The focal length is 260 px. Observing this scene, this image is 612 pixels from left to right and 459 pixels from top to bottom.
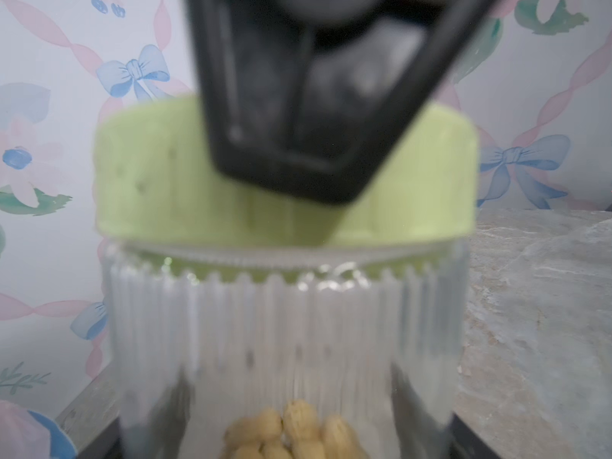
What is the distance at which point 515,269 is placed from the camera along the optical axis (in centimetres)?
39.7

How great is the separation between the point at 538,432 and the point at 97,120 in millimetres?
695

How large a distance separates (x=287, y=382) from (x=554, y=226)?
53.4 cm

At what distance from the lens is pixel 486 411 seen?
0.893 feet

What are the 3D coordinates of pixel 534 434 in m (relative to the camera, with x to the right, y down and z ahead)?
(0.212, 0.179, 0.252)

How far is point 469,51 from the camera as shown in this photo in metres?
0.454

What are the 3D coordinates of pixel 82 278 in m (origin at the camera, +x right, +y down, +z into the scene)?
(-0.388, 0.079, 0.415)

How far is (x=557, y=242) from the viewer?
41.7 centimetres

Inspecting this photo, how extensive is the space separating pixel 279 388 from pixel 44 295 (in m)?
0.491

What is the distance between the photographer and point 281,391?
0.098 meters

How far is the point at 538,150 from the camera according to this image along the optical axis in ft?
1.599

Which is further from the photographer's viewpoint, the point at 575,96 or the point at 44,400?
the point at 575,96

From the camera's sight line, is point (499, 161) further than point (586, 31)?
Yes

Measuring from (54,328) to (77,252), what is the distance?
0.388 feet

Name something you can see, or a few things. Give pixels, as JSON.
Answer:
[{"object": "jar", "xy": [283, 326]}]

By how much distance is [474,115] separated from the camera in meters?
0.498

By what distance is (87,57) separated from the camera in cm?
40.1

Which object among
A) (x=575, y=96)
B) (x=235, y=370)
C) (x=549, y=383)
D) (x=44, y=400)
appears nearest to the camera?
(x=235, y=370)
